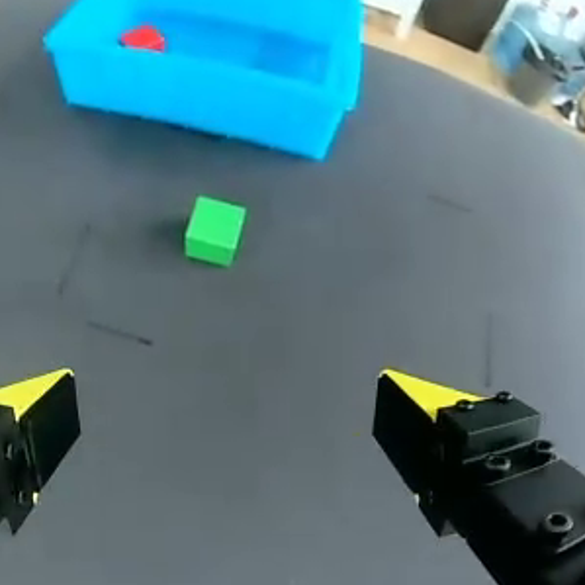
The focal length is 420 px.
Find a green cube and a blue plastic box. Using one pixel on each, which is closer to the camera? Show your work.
Green cube: at (212, 239), depth: about 24.4 cm
Blue plastic box: at (204, 2), depth: about 36.5 cm
Comparison: 24.4 < 36.5
Answer: green cube
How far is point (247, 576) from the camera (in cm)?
17.9
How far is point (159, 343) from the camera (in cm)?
24.1
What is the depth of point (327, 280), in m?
0.271
